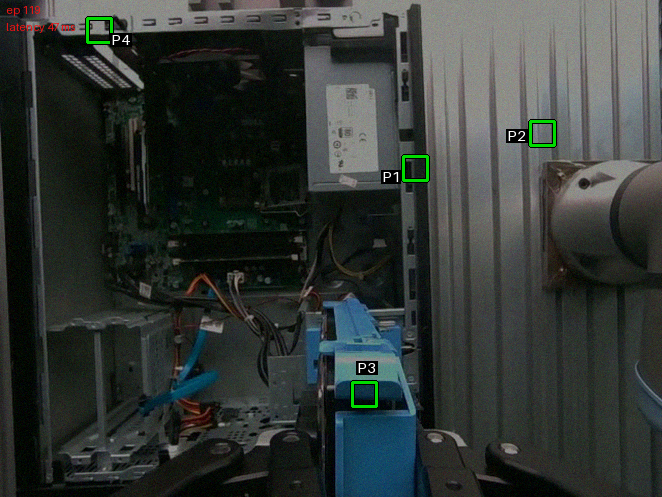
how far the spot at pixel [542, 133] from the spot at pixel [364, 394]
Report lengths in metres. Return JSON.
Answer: {"estimate_m": 0.523}
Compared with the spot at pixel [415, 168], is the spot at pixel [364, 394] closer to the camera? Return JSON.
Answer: {"estimate": true}
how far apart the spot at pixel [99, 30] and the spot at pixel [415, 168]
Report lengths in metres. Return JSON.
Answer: {"estimate_m": 0.293}
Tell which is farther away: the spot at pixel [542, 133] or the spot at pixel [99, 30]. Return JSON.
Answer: {"estimate": "spot at pixel [542, 133]"}
